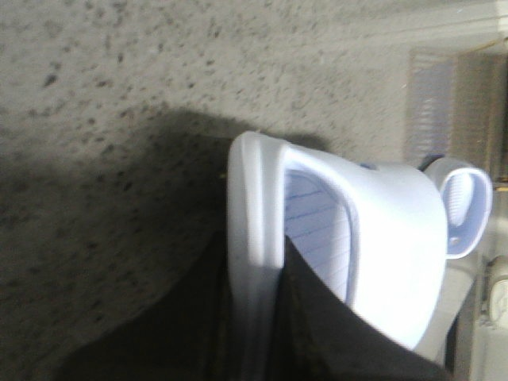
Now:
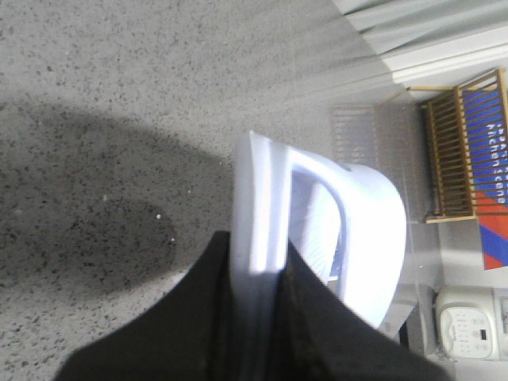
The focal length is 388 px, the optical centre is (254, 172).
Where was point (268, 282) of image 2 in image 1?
moved
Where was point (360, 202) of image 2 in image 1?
moved
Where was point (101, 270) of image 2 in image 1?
hidden
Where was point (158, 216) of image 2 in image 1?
hidden
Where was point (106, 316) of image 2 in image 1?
hidden
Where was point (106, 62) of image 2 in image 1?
out of view
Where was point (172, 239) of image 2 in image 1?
hidden
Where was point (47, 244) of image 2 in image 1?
hidden
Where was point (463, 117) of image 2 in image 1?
out of view
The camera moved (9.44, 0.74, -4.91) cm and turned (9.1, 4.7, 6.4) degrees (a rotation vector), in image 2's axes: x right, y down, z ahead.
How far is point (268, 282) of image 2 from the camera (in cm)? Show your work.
Same point in image 1: it moved, so can't triangulate
Estimated depth ≈ 9.6 cm
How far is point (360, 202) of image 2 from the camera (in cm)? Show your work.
Same point in image 1: it moved, so can't triangulate
Estimated depth ≈ 14.2 cm
